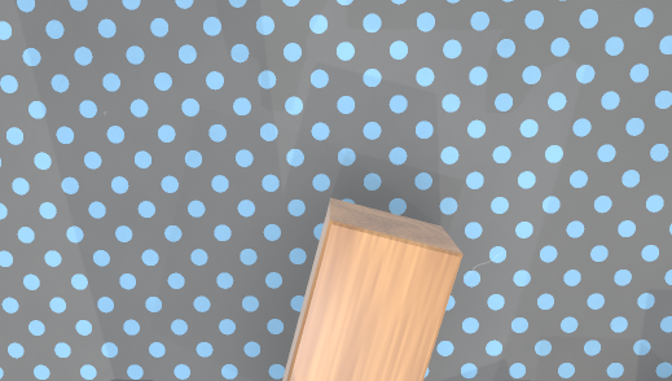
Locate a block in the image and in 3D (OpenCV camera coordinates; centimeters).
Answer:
(363, 340), at (1.0, 5.3, 19.5)

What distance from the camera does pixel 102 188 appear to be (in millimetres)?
228

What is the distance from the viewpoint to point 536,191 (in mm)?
228

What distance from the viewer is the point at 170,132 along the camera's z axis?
22.4 cm

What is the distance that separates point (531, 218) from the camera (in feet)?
0.754

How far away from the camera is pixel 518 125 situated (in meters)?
0.223

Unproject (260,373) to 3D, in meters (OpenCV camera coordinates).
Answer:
(-0.033, 0.081, 0.242)

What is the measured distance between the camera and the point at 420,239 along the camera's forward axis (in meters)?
0.195

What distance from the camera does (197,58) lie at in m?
0.218

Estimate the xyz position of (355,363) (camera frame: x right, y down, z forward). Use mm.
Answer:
(7, 62, 196)

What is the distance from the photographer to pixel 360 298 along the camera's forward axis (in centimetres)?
19.2

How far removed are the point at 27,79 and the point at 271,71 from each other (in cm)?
9.9
